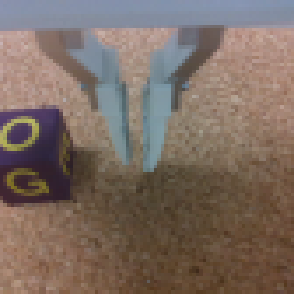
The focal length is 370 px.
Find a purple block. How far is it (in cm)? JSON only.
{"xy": [36, 148], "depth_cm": 17.3}
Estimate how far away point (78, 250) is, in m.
0.177
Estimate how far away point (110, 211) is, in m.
0.189
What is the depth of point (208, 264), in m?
0.168
